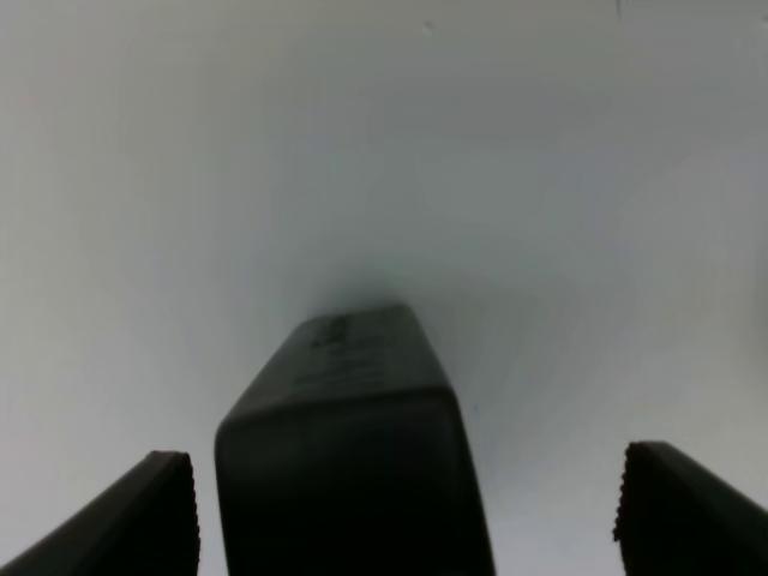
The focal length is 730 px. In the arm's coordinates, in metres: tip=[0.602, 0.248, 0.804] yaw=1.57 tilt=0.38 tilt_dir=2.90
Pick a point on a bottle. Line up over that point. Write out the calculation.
Bottle: pixel (349, 445)
Spot straight below the gripper: (410, 469)
Offset right in the image ≈ -0.011 m
Offset up in the image ≈ 0.010 m
Image right, in the arm's axes = (cos(yaw), sin(yaw)) = (cos(1.57), sin(1.57)) = (0.001, 1.000)
Image up, in the arm's axes = (-sin(yaw), cos(yaw)) = (-1.000, 0.001)
Move = offset right * image right + offset up * image up = -0.011 * (0.001, 1.000) + 0.010 * (-1.000, 0.001) = (-0.010, -0.011) m
Target = tip + move = (0.602, 0.248) + (-0.010, -0.011) = (0.592, 0.237) m
Distance to move = sqrt((-0.010)^2 + (-0.011)^2) = 0.015 m
Already lined up (within 0.02 m)? 0.015 < 0.02, so yes
